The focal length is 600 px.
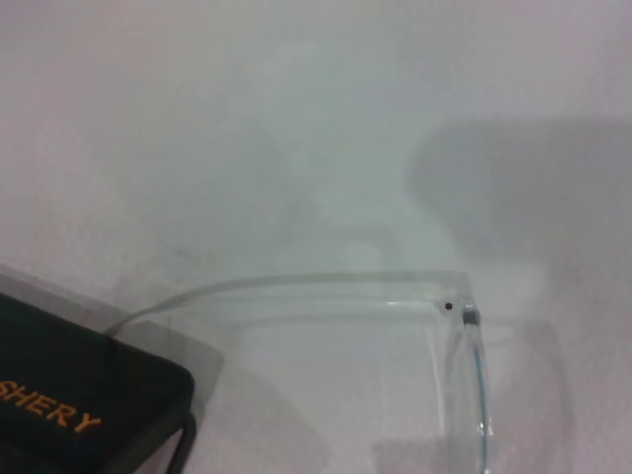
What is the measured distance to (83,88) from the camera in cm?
25.5

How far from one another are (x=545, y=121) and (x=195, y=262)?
0.477 feet

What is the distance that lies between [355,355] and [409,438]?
3.3cm

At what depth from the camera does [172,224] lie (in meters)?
0.233

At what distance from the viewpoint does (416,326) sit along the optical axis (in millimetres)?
213

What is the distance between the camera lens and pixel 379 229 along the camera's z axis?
22.5 centimetres

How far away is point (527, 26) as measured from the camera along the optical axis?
246 millimetres

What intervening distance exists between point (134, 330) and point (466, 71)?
164mm

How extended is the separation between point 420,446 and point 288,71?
154 millimetres

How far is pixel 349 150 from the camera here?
0.775ft

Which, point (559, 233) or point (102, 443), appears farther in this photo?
point (559, 233)

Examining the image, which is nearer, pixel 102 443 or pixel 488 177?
pixel 102 443

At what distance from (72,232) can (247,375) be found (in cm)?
9.0

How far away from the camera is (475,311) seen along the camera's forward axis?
21.3 cm

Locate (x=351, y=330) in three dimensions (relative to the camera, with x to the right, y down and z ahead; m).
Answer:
(0.010, 0.033, 0.215)

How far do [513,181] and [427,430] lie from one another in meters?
0.097

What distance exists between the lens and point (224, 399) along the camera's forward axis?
0.697 ft

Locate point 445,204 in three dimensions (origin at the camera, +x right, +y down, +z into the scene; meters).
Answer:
(0.047, -0.013, 0.226)

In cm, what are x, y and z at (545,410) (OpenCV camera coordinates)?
(7.5, 5.8, 20.2)

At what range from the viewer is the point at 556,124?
23.2 centimetres
